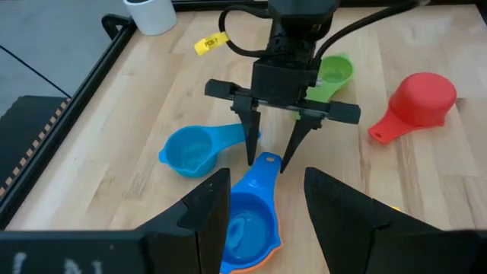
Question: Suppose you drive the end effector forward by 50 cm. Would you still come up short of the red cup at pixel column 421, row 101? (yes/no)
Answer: no

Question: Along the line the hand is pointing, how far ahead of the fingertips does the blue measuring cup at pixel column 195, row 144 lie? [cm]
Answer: 25 cm

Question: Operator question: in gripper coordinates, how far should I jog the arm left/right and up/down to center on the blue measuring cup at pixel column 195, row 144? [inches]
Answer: left by 3 in; down by 3 in

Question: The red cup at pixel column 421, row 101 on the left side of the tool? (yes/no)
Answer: no

